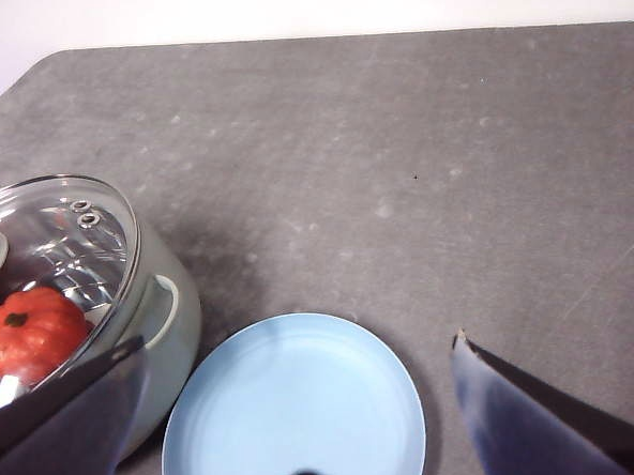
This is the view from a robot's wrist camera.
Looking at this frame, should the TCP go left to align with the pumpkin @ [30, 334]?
Yes
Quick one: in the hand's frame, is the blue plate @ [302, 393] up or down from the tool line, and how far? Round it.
Shift 18cm down.
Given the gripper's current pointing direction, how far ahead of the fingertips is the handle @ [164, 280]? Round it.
21cm or so.
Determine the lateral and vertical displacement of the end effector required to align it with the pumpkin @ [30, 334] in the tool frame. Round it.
It's 21cm left and 12cm down.
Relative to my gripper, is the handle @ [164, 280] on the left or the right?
Confirmed: left.
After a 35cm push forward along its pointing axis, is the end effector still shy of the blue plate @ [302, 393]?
No
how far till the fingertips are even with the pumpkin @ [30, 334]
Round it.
That'd be 21cm.
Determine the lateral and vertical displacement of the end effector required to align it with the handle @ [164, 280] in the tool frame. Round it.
It's 10cm left and 7cm down.
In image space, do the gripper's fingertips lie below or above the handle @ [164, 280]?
The gripper's fingertips appear below the handle @ [164, 280] in the picture.
